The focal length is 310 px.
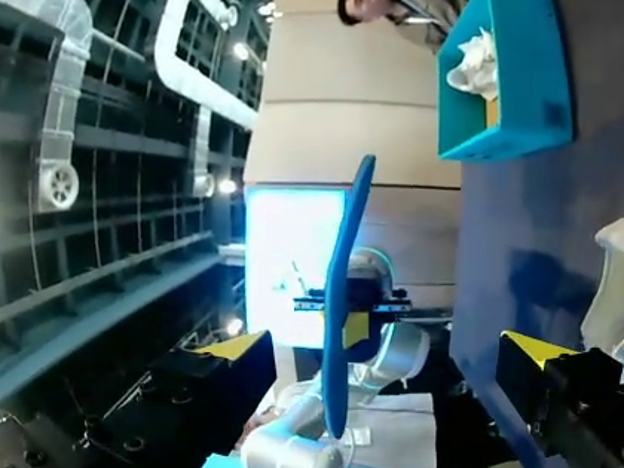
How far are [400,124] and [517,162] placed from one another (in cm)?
165.8

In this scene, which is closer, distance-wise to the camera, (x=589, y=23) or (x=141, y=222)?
(x=589, y=23)

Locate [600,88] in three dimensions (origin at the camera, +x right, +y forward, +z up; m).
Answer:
(0.388, 0.259, 0.209)

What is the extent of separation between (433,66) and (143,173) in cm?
475.3

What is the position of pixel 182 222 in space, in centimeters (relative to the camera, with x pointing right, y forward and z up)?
(-267.3, 599.4, 21.5)

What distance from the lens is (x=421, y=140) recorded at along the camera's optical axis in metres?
2.021

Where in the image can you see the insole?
(340,303)

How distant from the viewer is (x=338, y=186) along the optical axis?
201.6 centimetres

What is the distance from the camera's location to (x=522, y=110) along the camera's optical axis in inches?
13.86

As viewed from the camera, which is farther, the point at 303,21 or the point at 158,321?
the point at 158,321

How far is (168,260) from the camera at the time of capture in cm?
568.2

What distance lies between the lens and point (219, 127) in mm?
6228

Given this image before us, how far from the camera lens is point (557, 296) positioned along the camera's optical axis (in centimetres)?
39.7

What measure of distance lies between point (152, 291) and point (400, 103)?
4.852 meters

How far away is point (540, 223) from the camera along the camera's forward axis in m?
0.462

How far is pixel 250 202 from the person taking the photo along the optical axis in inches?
79.01

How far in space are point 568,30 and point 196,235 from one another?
6949 millimetres

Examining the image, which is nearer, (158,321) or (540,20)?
(540,20)
